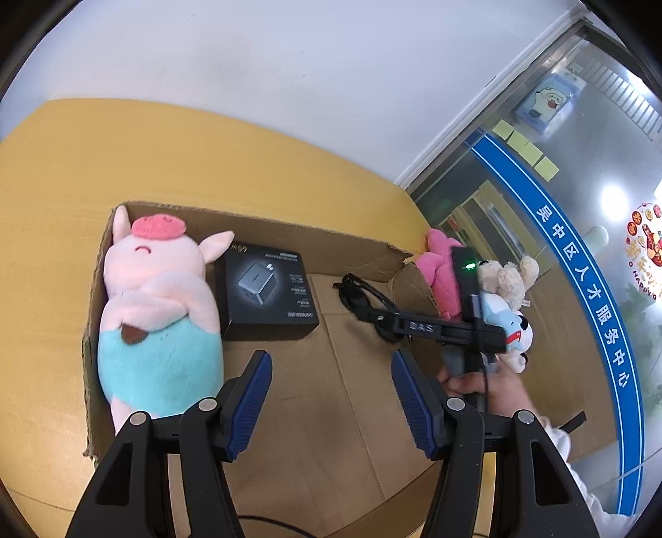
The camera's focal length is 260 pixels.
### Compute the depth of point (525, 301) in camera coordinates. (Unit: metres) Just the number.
0.64

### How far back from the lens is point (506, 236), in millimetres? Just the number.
734

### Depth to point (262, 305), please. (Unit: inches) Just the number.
9

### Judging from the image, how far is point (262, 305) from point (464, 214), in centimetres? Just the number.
91

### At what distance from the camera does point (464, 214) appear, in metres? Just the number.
0.87

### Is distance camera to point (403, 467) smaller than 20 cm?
No.

